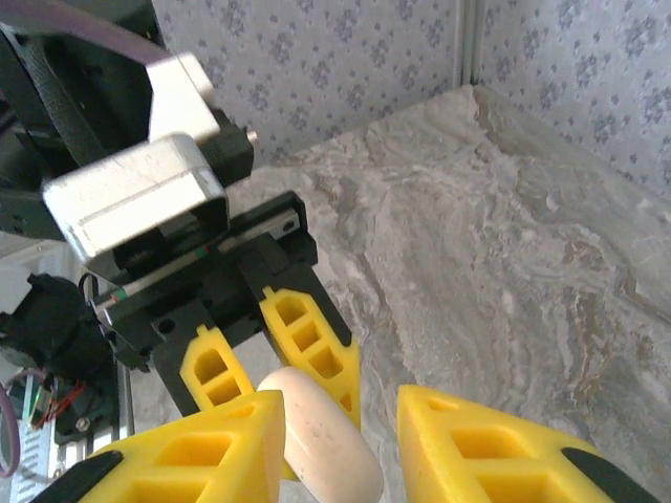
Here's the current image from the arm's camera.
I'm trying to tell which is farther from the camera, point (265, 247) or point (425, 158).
Point (425, 158) is the more distant one.
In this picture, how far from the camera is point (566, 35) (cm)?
The depth is 57.4 cm.
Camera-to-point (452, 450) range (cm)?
Roughly 6.4 cm.
